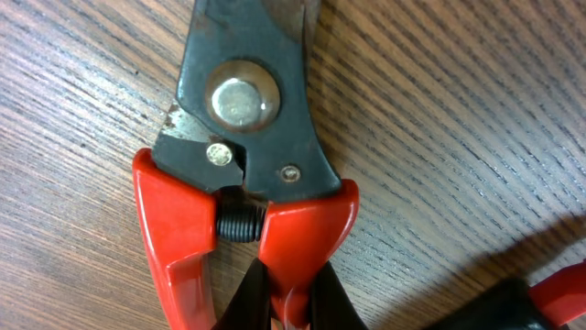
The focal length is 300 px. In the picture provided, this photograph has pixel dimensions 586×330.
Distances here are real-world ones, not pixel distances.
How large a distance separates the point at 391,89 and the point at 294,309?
0.206 feet

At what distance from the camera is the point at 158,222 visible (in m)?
0.07

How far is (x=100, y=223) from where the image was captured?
9.3cm

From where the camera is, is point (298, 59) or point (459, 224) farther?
point (459, 224)

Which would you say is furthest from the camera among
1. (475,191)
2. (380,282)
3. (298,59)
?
(380,282)

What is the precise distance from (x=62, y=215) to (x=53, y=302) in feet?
0.18

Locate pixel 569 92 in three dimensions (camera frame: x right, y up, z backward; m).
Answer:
(0.058, 0.016, -0.062)

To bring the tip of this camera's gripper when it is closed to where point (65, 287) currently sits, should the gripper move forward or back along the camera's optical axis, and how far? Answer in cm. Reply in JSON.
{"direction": "forward", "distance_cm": 1.9}

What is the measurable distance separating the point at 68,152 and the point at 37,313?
0.311 feet

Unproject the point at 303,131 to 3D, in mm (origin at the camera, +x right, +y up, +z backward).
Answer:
(2, 7, -62)

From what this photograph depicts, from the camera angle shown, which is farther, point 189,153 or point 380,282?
point 380,282

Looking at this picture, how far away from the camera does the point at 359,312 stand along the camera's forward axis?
4.32 inches

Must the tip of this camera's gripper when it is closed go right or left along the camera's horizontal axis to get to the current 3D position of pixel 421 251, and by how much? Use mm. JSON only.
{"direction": "right", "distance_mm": 40}

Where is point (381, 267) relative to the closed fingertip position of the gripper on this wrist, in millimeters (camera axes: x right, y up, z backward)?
(29, 1, 0)

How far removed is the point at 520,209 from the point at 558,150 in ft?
0.06

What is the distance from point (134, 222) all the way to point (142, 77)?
48mm

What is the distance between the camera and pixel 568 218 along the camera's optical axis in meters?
0.08

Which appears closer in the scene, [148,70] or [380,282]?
[148,70]

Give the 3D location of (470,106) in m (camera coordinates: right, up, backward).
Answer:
(0.039, 0.013, -0.065)

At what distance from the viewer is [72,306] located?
12.1 centimetres

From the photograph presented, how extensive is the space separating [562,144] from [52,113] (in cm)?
12.3

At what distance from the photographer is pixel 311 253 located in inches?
2.94

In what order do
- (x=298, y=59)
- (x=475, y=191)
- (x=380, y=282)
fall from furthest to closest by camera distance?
(x=380, y=282)
(x=475, y=191)
(x=298, y=59)

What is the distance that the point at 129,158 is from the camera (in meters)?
0.08

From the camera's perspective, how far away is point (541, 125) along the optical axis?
6.6 cm

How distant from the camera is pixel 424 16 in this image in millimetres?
56

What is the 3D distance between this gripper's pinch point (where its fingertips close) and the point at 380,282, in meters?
0.03
